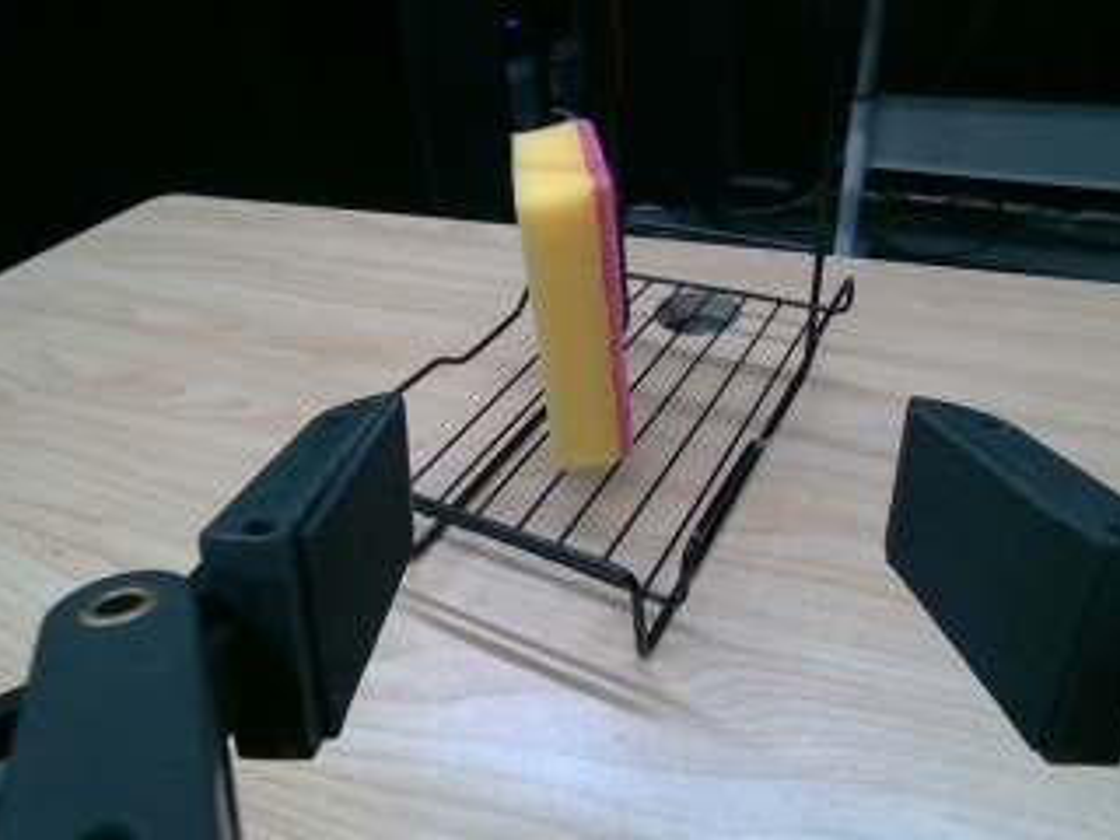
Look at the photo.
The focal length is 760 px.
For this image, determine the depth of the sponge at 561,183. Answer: 9.3 inches.
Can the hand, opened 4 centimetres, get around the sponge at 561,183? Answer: Yes.
